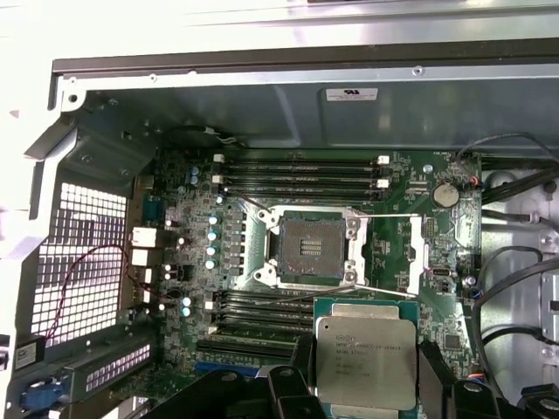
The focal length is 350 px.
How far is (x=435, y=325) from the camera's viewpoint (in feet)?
0.918

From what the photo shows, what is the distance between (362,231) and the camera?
0.940 feet

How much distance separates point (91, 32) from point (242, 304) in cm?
34.9

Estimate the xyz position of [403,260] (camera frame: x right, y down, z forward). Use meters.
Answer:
(0.104, 0.037, 0.289)

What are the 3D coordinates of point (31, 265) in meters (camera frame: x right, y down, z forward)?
(-0.140, 0.028, 0.195)

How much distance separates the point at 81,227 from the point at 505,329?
1.098 ft

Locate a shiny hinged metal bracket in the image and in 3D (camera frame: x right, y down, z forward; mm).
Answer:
(417, 255), at (98, 27, 242)

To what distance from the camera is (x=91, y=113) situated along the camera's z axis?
214 millimetres

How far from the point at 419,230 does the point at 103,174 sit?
23.3 centimetres

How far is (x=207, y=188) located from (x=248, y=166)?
0.044m

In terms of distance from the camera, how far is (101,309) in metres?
0.272

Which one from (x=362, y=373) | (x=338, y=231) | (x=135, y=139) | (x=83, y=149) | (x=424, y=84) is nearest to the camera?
(x=362, y=373)

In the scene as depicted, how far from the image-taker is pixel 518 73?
155mm

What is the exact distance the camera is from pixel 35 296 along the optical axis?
20.0 cm

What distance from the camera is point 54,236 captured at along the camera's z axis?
0.693ft

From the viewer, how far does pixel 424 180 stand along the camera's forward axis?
0.957 ft

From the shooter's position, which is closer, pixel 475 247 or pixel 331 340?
pixel 331 340

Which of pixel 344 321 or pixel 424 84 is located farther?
pixel 424 84
